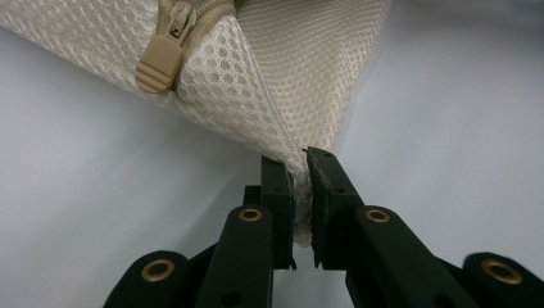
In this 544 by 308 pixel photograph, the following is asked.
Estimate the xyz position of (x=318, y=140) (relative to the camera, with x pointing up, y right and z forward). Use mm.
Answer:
(7, 23, 138)

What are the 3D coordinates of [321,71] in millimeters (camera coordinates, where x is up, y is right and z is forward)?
(47, 28, 157)

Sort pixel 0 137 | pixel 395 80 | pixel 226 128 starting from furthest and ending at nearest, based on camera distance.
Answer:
1. pixel 395 80
2. pixel 0 137
3. pixel 226 128

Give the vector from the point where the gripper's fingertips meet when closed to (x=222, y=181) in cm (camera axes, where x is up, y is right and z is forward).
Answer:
(-0.7, -3.5, 3.2)

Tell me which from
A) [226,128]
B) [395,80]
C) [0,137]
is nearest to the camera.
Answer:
[226,128]

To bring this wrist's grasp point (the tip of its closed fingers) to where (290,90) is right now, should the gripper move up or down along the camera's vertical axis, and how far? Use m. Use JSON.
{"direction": "up", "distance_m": 0.042}

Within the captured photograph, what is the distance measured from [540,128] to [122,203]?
0.255 meters

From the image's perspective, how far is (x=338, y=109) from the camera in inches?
5.81

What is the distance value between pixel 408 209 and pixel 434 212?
0.59 inches

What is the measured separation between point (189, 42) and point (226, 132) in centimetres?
3.1

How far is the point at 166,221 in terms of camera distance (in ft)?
0.440

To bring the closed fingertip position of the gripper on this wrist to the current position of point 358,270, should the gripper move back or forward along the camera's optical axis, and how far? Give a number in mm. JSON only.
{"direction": "back", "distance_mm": 43}

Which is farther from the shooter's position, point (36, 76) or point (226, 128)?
point (36, 76)

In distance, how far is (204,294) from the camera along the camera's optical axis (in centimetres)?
4.8

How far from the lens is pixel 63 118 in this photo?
14.8cm

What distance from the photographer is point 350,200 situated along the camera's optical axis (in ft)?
0.248

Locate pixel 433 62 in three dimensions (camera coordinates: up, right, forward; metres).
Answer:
(0.066, 0.115, 0.198)

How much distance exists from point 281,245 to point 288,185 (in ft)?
0.057

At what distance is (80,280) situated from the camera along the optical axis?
120 millimetres

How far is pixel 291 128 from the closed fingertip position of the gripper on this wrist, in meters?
0.032

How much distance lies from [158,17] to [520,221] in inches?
8.30

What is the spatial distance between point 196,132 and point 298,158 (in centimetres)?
7.7

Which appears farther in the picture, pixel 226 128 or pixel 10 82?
pixel 10 82

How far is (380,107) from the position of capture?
18.2 cm

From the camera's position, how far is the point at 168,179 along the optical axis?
142 mm

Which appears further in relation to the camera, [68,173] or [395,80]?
[395,80]

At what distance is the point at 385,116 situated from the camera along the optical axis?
17.9 cm
